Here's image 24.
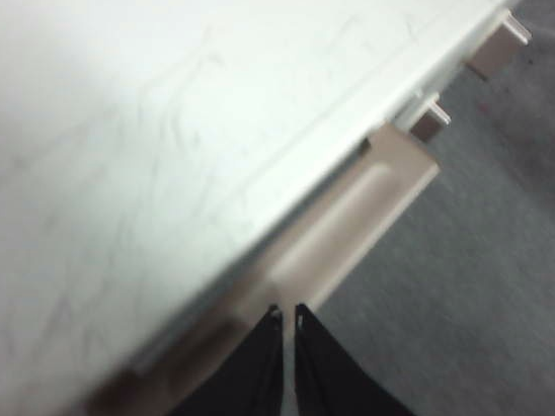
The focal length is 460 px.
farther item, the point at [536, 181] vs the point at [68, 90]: The point at [536, 181].
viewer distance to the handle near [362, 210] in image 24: 0.155m.
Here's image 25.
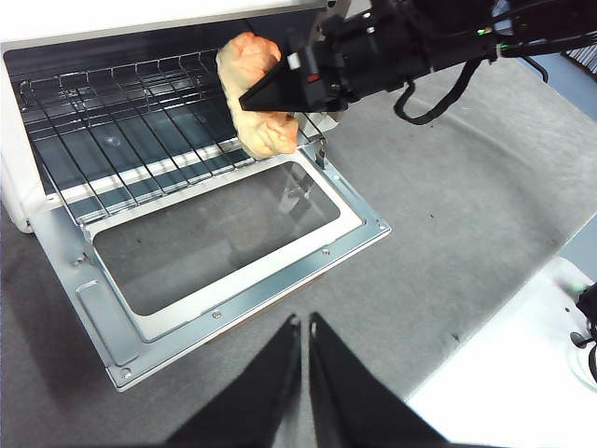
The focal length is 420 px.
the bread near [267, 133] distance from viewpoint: 0.372m.
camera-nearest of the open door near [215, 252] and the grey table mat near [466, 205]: The open door.
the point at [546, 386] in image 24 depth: 0.347m.
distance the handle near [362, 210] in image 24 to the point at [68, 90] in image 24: 0.098m.
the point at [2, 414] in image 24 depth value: 0.106m.
